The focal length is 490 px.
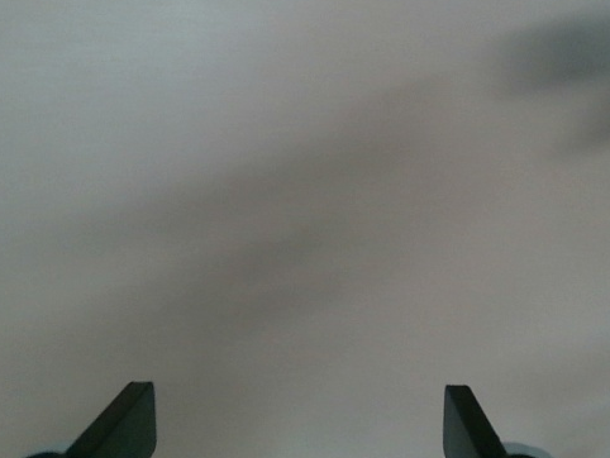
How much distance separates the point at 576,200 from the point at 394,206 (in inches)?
8.78

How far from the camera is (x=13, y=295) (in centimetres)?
43.8

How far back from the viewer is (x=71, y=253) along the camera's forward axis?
0.439 metres

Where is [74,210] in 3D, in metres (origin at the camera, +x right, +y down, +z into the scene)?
(-0.197, -0.016, 0.430)

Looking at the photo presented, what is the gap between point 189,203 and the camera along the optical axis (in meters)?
0.448

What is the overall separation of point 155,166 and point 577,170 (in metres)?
0.446

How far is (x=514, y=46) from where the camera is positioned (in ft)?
1.553

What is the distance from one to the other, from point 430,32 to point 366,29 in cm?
6.5

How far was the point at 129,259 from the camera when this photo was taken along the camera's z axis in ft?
1.479

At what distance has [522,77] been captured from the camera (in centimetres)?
48.4

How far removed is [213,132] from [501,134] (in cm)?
29.3

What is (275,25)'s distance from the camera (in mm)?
423

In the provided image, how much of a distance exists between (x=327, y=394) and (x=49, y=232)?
31.5 cm

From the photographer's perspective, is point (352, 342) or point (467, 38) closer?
point (467, 38)

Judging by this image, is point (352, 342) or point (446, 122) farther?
point (352, 342)

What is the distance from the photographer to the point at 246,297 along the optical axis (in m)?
0.484

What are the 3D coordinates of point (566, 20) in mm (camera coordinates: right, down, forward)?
(268, -214, 477)

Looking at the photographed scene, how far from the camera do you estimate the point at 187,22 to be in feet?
1.339

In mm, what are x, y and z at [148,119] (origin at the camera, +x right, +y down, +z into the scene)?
(-133, -94, 422)

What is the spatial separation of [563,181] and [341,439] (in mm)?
380

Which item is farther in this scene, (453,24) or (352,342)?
(352,342)

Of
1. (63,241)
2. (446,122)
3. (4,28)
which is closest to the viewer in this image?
(4,28)

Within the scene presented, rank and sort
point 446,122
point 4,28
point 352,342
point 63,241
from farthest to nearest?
1. point 352,342
2. point 446,122
3. point 63,241
4. point 4,28
